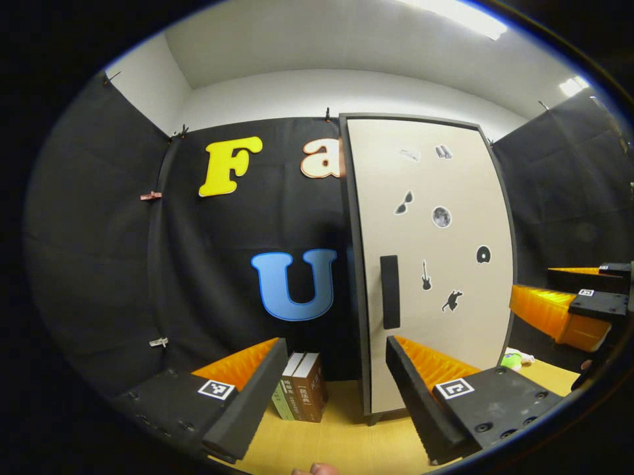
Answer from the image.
Compute the norm of the vector from the point at (436, 320) to the point at (216, 189). (Unit: inches)
=> About 36.3 in
Depth reading at the point at (261, 206) (inches)?
=> About 32.3 in
Please report the distance between the lens and the point at (459, 231). (Unit: inches)
=> About 13.5 in
quick check: the point at (239, 257) or the point at (436, 320) closer to cam?
=> The point at (436, 320)
I'd like to know the distance between the point at (261, 206) and the point at (459, 231). (Unit: inches)
=> About 27.6 in
At what distance from the camera does the point at (216, 189) appear (inches)?
=> About 32.1 in
Camera-to-point at (241, 125) range (inches)?
=> About 34.8 in
